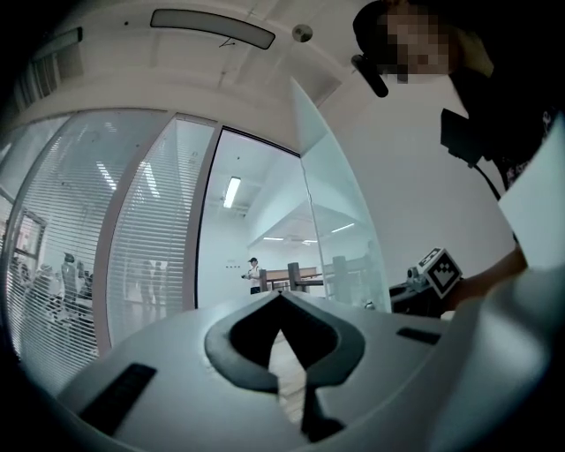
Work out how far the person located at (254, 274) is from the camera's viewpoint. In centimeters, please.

329.9 cm

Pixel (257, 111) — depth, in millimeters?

1325 mm

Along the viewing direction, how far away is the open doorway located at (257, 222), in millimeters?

3630 mm

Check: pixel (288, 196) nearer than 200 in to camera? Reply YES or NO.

YES

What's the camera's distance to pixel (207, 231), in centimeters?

379.8 cm

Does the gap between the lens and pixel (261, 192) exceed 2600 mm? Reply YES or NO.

YES

